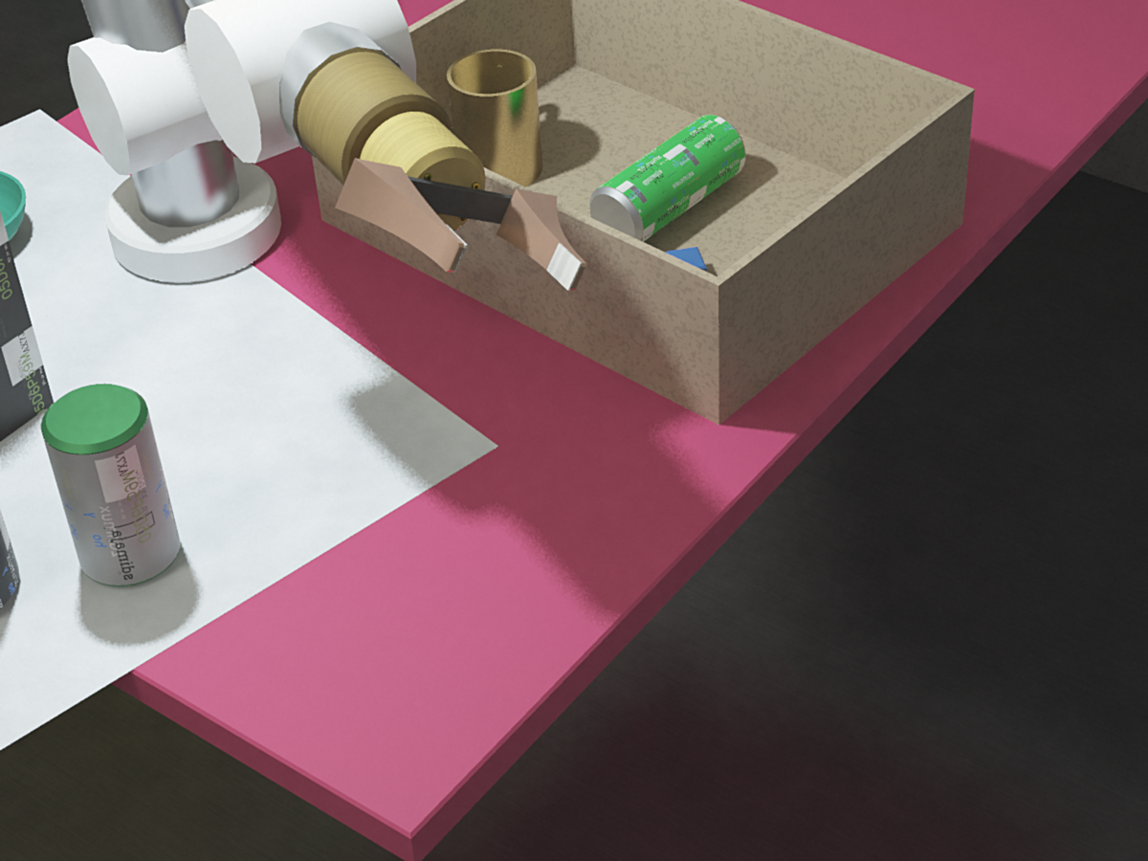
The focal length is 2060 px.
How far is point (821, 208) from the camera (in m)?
1.405
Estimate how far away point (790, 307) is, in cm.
143.0
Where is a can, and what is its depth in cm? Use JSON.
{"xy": [670, 178], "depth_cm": 156.4}
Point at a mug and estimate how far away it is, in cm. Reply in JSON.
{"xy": [497, 112], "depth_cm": 159.3}
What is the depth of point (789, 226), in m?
1.389
